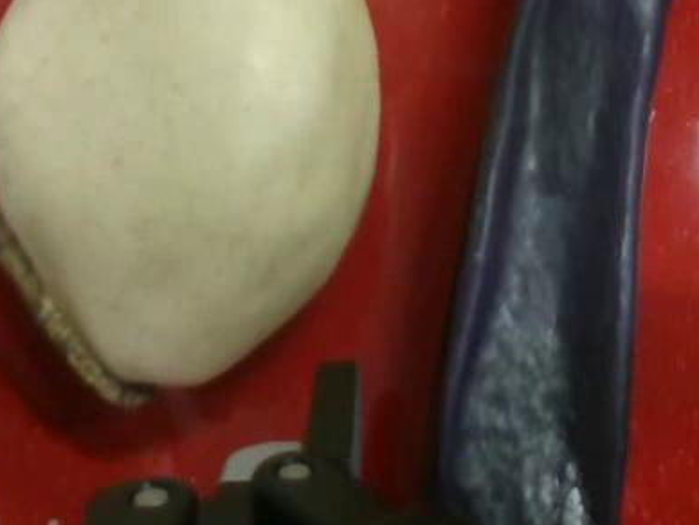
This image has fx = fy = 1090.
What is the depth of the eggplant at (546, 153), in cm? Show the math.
Physical size ≈ 2.8 cm
Opposite edges: (489, 146), (642, 166)
Apparent size = √((642 − 489)² + (166 − 146)²) = 154 px
Distance from the camera = focal length × physical size ÷ apparent size = 1090 × 2.8 ÷ 154 = 19.8 cm
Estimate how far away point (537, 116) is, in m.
0.202
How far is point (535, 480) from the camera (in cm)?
18.5
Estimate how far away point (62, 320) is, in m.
0.195
